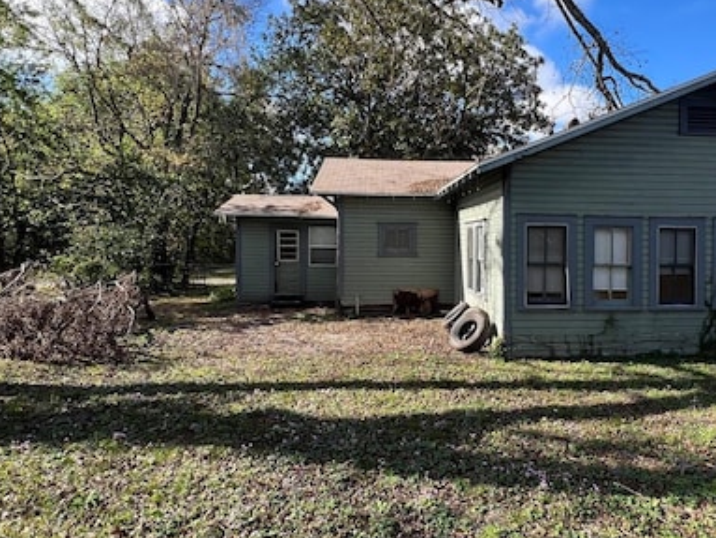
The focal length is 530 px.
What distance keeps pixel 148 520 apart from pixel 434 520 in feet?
6.34

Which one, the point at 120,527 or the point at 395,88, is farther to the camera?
the point at 395,88

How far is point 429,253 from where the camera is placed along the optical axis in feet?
44.1

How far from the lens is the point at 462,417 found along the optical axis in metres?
5.73

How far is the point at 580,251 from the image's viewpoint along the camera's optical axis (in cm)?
827

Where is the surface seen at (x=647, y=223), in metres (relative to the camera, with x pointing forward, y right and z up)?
(8.22, 4.84, 0.76)

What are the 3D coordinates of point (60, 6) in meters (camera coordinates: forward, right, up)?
(20.37, -10.20, 9.27)

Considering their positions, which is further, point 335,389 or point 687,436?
point 335,389

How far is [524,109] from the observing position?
26.6 m

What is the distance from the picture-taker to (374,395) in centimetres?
665

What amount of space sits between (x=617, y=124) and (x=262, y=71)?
2248 cm

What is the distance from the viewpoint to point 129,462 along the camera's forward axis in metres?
4.94

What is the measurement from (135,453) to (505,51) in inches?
1020

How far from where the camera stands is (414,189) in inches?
523

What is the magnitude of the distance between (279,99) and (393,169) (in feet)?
49.1

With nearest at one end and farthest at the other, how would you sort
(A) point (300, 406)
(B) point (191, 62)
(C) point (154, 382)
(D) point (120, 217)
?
(A) point (300, 406) → (C) point (154, 382) → (D) point (120, 217) → (B) point (191, 62)

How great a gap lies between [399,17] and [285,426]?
2198 centimetres

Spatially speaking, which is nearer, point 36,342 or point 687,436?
point 687,436

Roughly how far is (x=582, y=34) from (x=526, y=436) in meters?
6.54

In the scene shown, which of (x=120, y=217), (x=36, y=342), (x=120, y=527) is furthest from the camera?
(x=120, y=217)

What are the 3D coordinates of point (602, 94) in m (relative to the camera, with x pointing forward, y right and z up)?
(8.57, 4.23, 3.02)

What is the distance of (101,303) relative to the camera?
9241 mm

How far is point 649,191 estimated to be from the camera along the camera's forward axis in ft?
26.7
